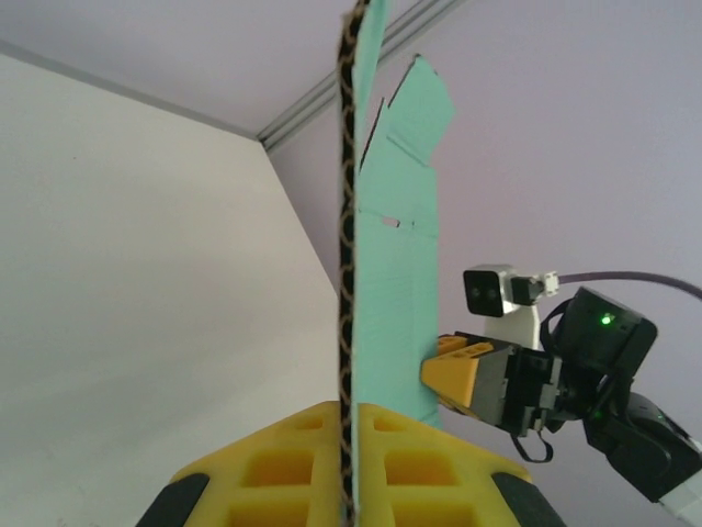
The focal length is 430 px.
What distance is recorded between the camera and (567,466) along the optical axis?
66.2 centimetres

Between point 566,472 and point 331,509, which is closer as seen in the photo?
point 331,509

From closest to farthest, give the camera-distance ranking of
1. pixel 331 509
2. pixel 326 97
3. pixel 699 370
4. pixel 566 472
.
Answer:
pixel 331 509 < pixel 699 370 < pixel 566 472 < pixel 326 97

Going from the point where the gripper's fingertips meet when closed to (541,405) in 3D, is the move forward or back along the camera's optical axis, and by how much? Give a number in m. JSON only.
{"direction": "forward", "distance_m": 0.211}

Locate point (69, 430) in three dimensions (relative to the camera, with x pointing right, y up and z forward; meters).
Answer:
(-0.200, -0.120, 0.307)

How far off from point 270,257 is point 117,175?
23.9 cm

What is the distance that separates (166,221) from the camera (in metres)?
0.497

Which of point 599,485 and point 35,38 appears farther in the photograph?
point 599,485

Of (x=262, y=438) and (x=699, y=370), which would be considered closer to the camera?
(x=262, y=438)

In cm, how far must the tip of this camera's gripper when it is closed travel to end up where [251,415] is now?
40.0

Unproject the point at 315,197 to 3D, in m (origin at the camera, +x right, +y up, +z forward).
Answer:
(-0.059, 0.123, 0.802)

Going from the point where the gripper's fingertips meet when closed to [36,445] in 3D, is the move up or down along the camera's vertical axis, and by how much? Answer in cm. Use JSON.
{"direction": "down", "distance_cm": 8.8}

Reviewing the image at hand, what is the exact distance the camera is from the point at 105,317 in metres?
0.375

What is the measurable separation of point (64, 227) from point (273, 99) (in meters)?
0.467

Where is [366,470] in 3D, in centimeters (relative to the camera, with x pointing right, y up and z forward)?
(0.3, -3.1, 6.4)

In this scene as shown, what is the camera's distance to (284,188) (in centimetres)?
82.7

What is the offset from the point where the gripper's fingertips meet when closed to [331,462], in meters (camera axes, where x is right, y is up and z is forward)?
(-0.004, 0.004, -0.027)

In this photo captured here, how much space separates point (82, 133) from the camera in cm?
45.5

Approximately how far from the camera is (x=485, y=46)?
25.87 inches

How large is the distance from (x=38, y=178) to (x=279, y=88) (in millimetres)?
442

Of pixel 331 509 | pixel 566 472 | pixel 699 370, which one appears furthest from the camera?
pixel 566 472

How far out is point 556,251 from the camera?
645mm

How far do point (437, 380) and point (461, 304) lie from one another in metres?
0.450

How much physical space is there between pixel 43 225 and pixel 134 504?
24.1cm

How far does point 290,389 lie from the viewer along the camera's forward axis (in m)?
0.531

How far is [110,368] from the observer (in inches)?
13.98

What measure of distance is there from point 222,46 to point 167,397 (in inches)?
18.49
